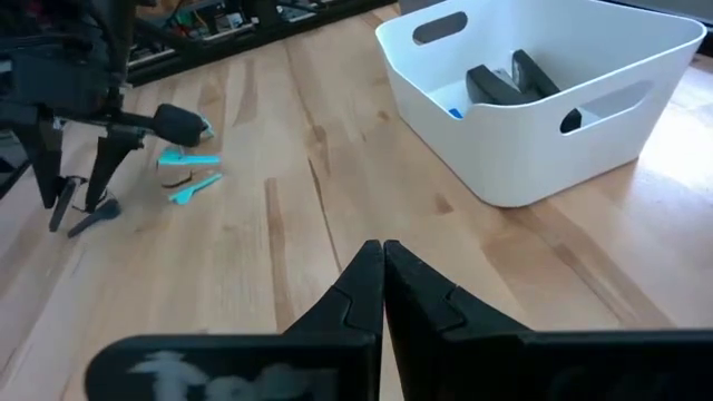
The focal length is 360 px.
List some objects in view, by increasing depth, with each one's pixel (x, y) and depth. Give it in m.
white plastic bin: [616, 68], 0.256 m
turquoise plastic clip: [185, 195], 0.340 m
turquoise plastic clip: [171, 156], 0.387 m

